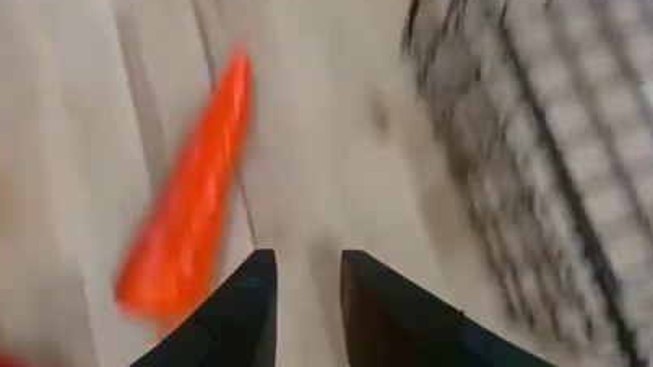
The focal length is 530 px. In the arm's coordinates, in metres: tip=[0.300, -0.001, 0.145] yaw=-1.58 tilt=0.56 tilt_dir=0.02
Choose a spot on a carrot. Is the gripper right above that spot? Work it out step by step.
Carrot: pixel (184, 208)
Going straight down, the gripper lands at: (297, 291)
Gap right in the picture ~ -0.051 m
Gap up in the picture ~ 0.036 m
Picture right, in the arm's axes = (cos(yaw), sin(yaw)) = (cos(-1.58), sin(-1.58)) = (-0.009, -1.000)
Picture up, in the arm's axes = (-sin(yaw), cos(yaw)) = (1.000, -0.009)
Move = gap right * picture right + gap up * picture up = -0.051 * (-0.009, -1.000) + 0.036 * (1.000, -0.009) = (0.036, 0.051) m
Goal = tip + move = (0.300, -0.001) + (0.036, 0.051) = (0.336, 0.050) m
Distance to move = sqrt(0.036**2 + 0.051**2) = 0.062 m
Lined up (within 0.02 m)? 0.062 >= 0.02, so no
